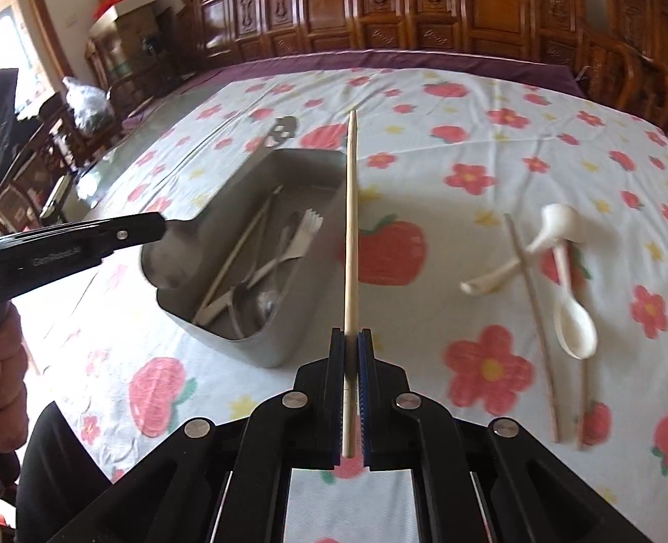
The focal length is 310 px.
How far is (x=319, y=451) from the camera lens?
2.65 inches

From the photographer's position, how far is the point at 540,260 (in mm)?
235

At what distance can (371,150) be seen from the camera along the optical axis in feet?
1.228

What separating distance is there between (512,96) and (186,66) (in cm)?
189.6

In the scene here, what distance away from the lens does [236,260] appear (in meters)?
0.307

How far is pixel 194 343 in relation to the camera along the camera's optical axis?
26.0 centimetres

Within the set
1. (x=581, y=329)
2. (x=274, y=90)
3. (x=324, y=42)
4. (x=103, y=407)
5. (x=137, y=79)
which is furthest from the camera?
(x=137, y=79)

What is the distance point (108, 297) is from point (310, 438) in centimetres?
37.8

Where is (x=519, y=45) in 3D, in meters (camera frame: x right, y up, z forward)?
(0.660, 0.820, 0.761)

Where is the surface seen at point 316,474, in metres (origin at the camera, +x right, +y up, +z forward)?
(-0.013, -0.137, 0.179)

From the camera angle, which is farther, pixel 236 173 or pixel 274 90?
pixel 274 90

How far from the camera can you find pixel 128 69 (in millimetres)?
1247

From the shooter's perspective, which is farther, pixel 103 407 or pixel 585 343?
pixel 103 407

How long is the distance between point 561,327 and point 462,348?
0.281 ft

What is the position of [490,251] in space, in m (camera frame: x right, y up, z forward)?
(0.138, 0.017, 0.252)

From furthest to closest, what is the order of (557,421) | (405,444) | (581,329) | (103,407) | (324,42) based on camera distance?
(324,42) > (103,407) > (581,329) > (557,421) > (405,444)

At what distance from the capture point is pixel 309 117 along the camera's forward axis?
46.9cm

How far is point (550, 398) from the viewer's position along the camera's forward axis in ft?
0.554

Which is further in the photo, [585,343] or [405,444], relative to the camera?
[585,343]

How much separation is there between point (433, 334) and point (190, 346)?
0.687ft

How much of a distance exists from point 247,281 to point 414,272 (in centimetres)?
14.7

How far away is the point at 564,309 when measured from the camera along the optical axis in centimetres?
20.4

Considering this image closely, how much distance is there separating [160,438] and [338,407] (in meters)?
0.224
